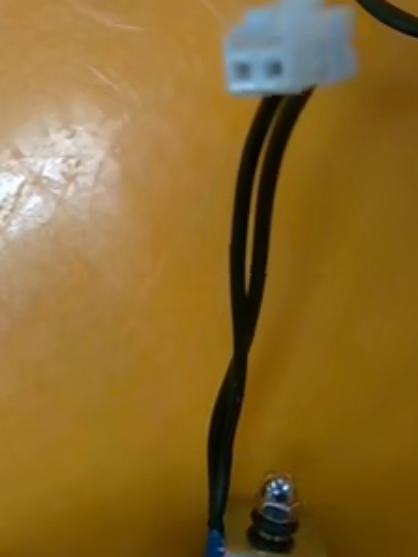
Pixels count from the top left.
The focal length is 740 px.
Depth reading at the point at column 0, row 197?
Answer:
9.6 centimeters
Determine whether the point at column 253, row 554 is positioned at a distance of less than 22 centimeters from the camera. (Y/N)
Answer:
Y
Range to the point at column 291, row 357?
Answer:
10.0 centimeters
How much is the distance from the point at column 64, row 398 to the point at column 358, row 25?
Answer:
6.2 centimeters
How far off is the point at column 94, row 436 from whoever took this picture?
Answer:
10.2 centimeters
Less than 4.3 centimeters between the lens and the point at column 117, row 180? (Y/N)
Answer:
N
What's the distance to the point at column 358, row 25 from the camera position?
Answer:
9.3 centimeters
From where this photo was taken, how far away is the point at column 64, row 398?
Answer:
10.1 centimeters
